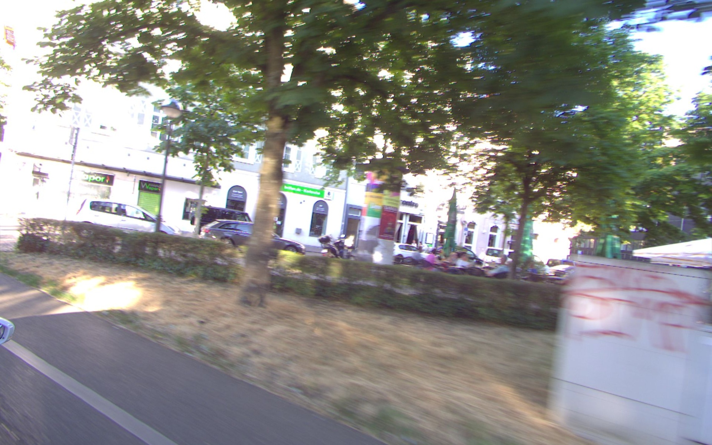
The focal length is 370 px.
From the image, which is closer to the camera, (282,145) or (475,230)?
(282,145)

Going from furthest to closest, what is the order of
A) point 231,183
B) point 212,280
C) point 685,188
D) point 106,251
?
point 231,183
point 685,188
point 106,251
point 212,280

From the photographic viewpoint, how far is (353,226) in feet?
104

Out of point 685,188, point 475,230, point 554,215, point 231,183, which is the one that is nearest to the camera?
point 554,215

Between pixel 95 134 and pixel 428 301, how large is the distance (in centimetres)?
2363

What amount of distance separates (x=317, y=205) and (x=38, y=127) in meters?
17.2

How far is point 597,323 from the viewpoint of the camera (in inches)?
115

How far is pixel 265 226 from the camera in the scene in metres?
5.09

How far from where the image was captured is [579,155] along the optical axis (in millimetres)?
4345

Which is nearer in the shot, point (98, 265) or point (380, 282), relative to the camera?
point (380, 282)

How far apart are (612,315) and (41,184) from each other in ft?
101

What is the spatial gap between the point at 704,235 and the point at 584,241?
52273 millimetres

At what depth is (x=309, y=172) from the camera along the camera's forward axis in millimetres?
27712

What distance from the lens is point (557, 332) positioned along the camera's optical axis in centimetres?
664

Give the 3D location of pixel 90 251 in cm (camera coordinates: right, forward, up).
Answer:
(-598, 818, -41)

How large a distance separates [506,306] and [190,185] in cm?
2252

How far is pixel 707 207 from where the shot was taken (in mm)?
19779

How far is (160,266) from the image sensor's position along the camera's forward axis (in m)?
7.76

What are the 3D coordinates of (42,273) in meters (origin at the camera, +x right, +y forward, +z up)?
(-5.65, 6.57, -0.72)

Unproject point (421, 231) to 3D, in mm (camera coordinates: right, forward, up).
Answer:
(5706, 32531, 72)

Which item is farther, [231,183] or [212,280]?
[231,183]

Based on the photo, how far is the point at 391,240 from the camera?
1296 centimetres

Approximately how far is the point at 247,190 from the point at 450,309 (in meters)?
21.7
